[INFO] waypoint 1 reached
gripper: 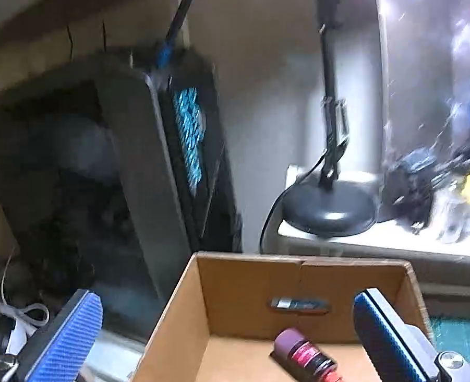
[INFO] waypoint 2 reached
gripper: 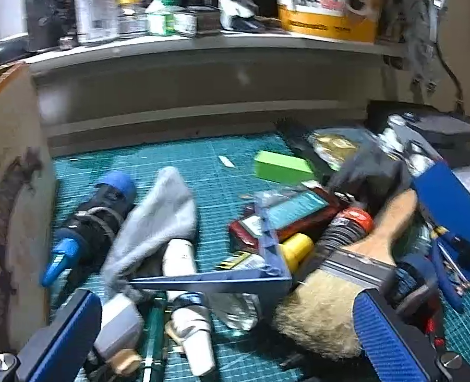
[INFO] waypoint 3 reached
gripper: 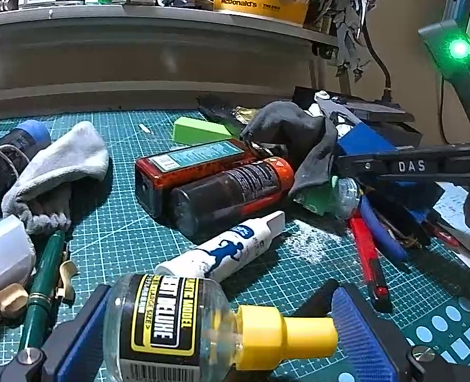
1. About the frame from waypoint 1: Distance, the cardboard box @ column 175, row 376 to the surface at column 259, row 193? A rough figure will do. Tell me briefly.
The distance is about 40 centimeters.
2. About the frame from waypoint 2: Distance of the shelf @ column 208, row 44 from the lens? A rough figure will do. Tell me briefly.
Roughly 36 centimeters.
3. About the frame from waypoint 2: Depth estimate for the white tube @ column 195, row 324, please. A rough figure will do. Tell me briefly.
It's about 19 centimeters away.
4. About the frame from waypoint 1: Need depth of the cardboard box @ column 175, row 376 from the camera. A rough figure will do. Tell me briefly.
Approximately 32 centimeters.
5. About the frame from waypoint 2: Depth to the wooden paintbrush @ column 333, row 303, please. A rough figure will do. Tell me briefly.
Approximately 16 centimeters.
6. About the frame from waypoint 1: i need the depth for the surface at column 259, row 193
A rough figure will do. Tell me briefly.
Close to 64 centimeters.
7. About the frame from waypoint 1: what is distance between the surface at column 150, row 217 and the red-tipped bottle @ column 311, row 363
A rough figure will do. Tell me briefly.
Roughly 28 centimeters in a straight line.
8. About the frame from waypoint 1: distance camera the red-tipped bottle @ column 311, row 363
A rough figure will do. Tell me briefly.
35 centimeters or so.
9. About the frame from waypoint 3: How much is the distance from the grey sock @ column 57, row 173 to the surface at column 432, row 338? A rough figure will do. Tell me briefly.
It's about 27 centimeters.
